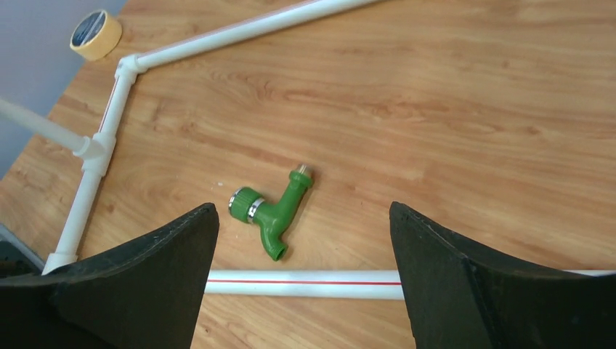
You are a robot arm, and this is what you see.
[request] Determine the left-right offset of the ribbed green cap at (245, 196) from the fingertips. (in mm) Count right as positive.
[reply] -60
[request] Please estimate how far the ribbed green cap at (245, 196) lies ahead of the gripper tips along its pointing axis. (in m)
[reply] 0.118
